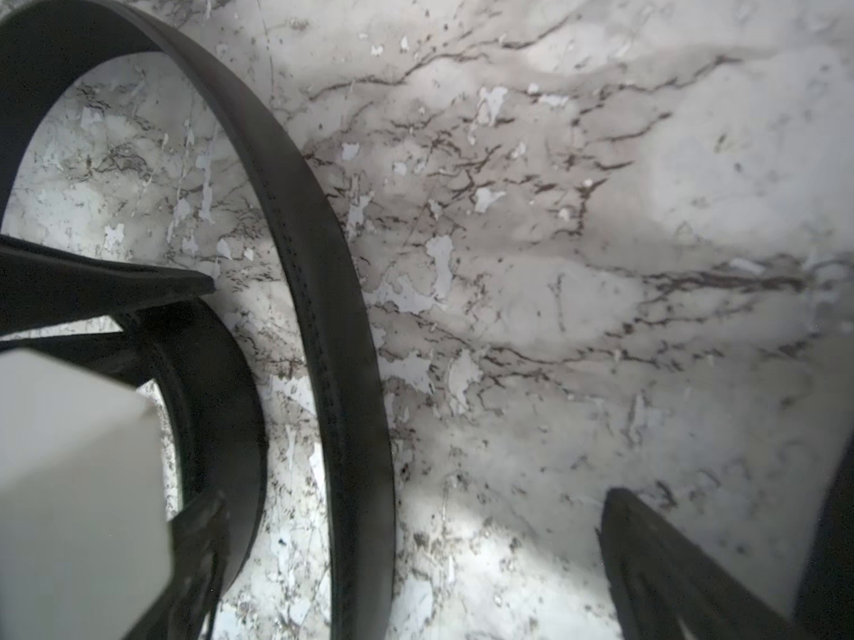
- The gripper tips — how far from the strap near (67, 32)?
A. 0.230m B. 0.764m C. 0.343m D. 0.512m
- A
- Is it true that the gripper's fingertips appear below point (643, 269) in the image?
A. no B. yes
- B
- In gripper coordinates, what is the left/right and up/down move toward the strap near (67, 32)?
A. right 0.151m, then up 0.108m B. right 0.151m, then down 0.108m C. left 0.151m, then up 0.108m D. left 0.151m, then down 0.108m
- C
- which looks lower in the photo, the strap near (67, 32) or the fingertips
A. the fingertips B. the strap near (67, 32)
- A
